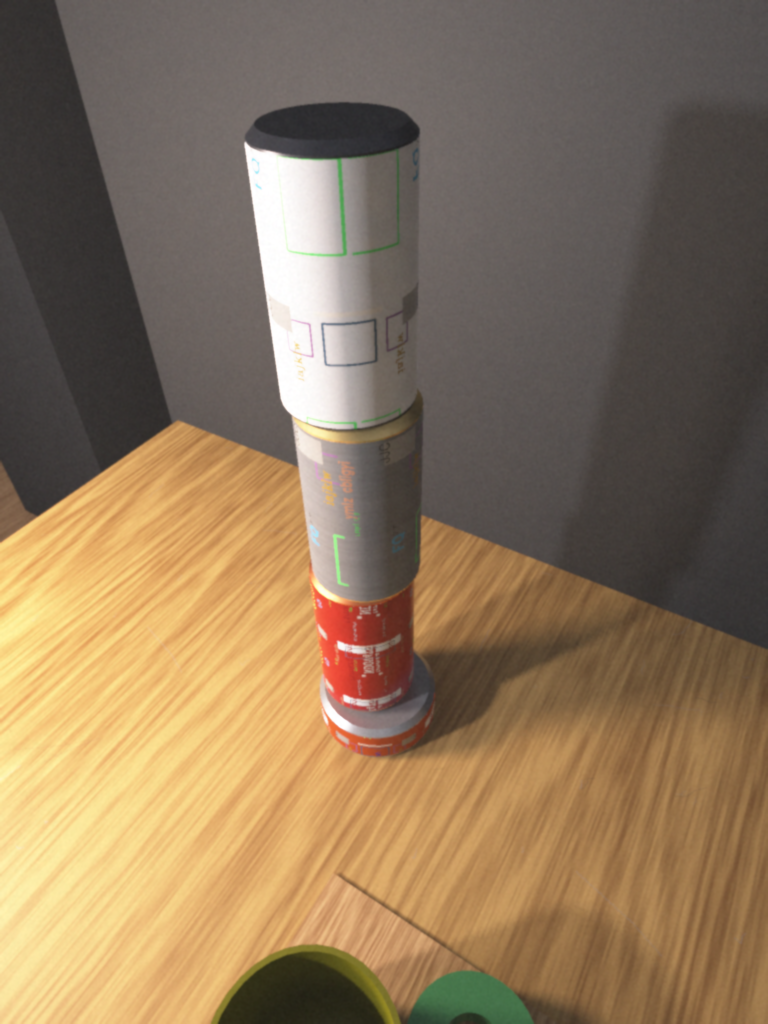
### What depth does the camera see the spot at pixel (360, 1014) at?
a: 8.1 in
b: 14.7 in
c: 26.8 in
b

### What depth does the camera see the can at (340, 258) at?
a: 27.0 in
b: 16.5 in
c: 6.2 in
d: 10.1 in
d

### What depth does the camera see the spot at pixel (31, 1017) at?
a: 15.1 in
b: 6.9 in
a

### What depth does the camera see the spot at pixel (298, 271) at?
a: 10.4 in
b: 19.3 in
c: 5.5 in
a

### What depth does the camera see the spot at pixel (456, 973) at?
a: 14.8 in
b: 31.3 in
a

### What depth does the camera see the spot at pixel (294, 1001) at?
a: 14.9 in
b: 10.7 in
a

